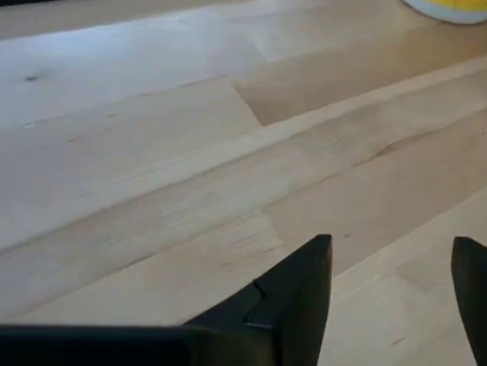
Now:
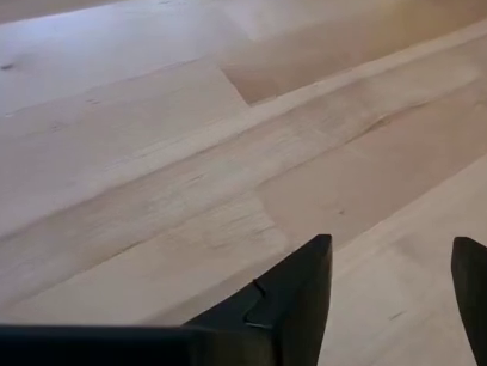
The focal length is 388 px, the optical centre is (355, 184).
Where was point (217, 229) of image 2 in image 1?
[225, 246]
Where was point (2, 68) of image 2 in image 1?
[28, 79]
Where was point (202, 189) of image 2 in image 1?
[212, 206]
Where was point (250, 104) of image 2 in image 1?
[263, 124]
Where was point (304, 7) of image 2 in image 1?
[319, 32]
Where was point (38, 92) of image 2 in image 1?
[59, 104]
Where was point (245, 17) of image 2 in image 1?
[261, 39]
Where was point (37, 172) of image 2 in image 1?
[53, 182]
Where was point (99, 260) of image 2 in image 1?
[108, 272]
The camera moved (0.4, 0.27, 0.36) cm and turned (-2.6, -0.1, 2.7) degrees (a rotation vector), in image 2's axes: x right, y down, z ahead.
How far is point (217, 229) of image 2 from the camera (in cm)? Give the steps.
Same point in image 1: (225, 246)
Lens distortion: small
Without the rotation = (225, 246) rotated by (2.6, 0.1, -2.7) degrees = (229, 234)
Shift in x = 229 - 217 = 12 px
Pixels from centre = 229 - 355 = -126 px
Depth = (focal length * move right - pixels from centre * move ahead) / shift = (388 * 0.4 - (-126) * 0.36) / 12 = (155.2 - (-45.36)) / 12 = 200.56 / 12 = 16.7 cm
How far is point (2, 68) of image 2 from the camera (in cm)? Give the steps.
Same point in image 1: (28, 79)
Lens distortion: too large to triangulate
Depth: about 18.5 cm
